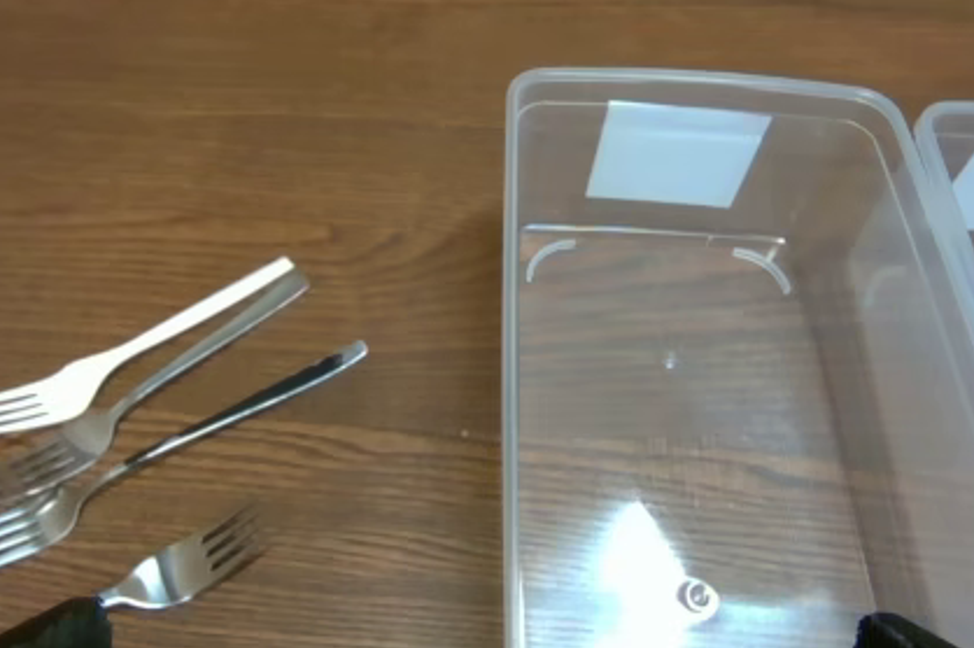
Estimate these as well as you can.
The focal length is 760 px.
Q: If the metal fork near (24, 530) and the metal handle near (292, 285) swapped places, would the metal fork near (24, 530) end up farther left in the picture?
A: No.
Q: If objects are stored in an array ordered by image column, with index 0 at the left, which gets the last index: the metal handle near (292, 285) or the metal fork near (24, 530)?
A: The metal handle.
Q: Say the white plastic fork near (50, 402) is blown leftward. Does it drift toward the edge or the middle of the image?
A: The edge.
